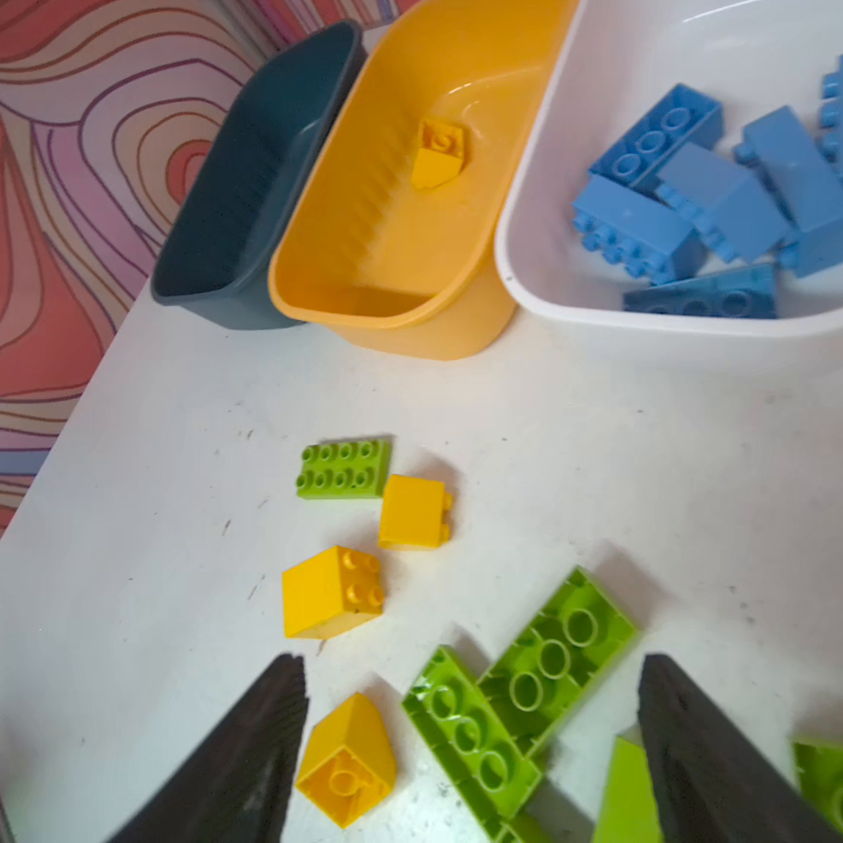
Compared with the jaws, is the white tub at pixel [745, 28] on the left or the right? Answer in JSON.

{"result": "right"}

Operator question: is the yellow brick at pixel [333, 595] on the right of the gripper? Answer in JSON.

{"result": false}

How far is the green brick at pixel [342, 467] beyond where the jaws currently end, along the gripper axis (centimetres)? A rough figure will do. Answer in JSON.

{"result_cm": 19}

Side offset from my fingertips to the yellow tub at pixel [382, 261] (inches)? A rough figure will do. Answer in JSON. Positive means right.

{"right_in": -2}

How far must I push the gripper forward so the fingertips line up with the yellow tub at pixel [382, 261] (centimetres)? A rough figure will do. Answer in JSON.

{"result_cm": 31}

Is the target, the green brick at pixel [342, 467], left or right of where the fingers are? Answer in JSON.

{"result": "left"}

